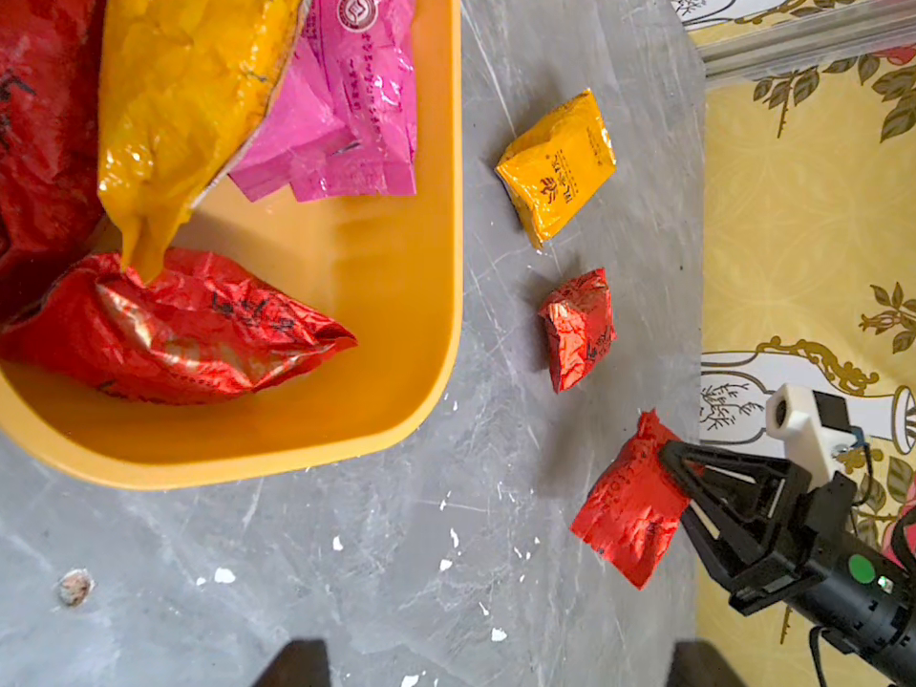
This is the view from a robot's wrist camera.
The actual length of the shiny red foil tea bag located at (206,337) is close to 9 cm.
